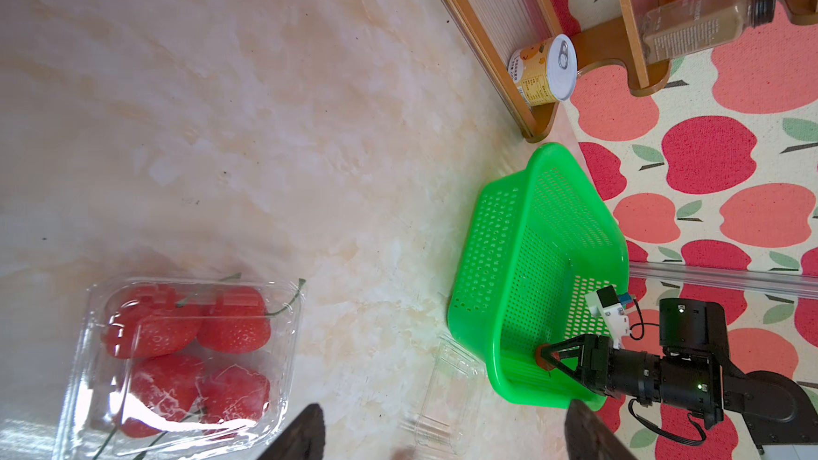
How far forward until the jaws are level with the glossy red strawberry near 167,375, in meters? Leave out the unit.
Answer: 0.060
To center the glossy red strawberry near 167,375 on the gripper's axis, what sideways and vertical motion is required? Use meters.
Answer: left 0.150, down 0.052
